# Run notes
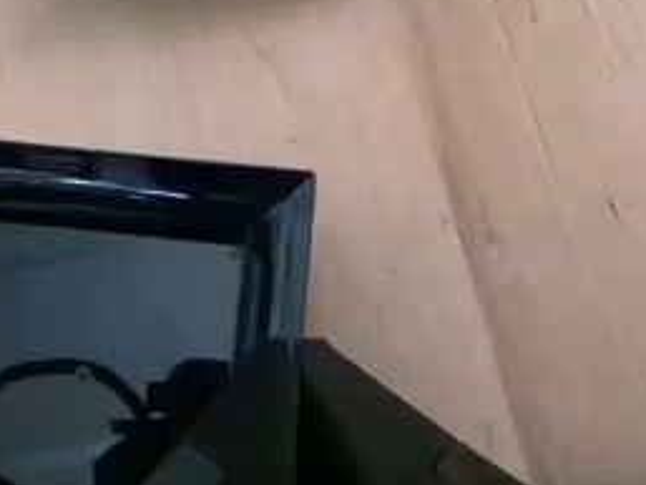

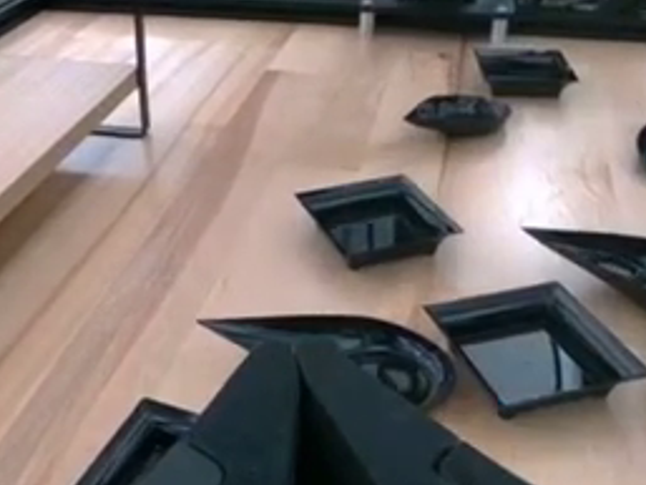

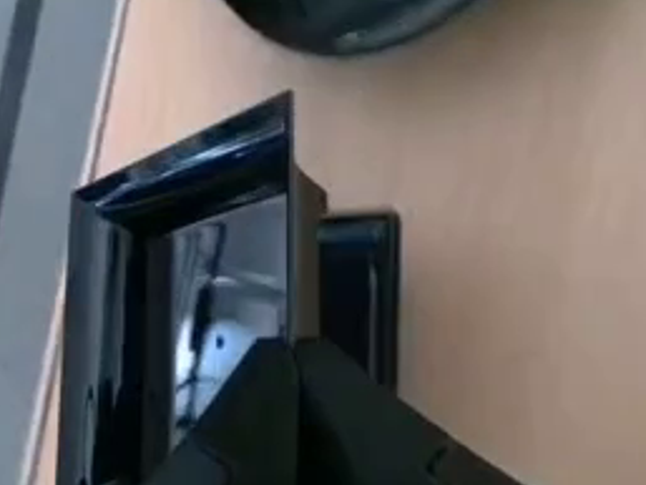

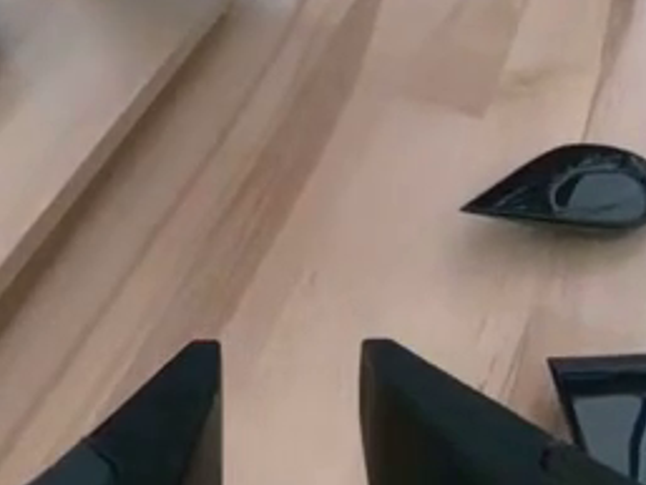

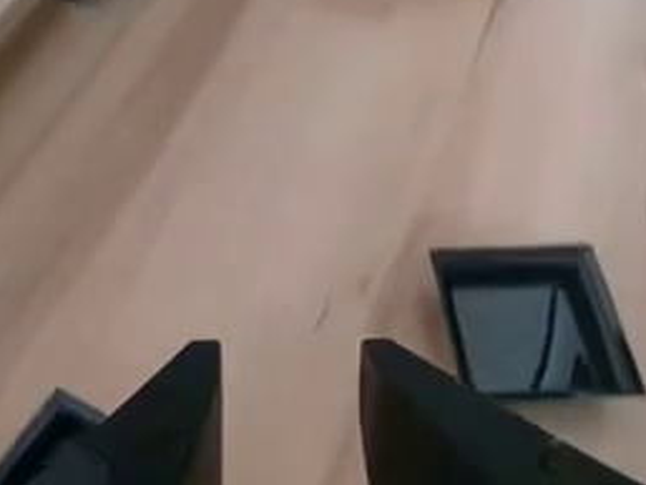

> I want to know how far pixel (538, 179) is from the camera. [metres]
0.360 meters.
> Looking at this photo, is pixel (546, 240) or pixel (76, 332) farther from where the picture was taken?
Pixel (546, 240).
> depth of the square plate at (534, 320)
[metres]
0.311 meters.
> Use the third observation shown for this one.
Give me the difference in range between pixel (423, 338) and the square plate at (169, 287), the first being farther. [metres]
0.028 meters.
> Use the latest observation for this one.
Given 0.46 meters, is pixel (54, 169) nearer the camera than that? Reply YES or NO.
YES.
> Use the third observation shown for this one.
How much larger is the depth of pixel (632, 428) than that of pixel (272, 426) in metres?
0.079 meters.
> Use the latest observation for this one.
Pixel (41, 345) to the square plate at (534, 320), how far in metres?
0.181 meters.
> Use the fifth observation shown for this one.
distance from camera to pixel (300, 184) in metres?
0.344 meters.
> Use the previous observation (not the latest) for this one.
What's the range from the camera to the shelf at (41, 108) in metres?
0.345 meters.
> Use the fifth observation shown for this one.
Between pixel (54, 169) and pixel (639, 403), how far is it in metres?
0.243 meters.
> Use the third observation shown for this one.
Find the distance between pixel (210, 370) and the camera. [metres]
0.140 meters.
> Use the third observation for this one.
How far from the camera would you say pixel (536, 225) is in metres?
0.170 meters.
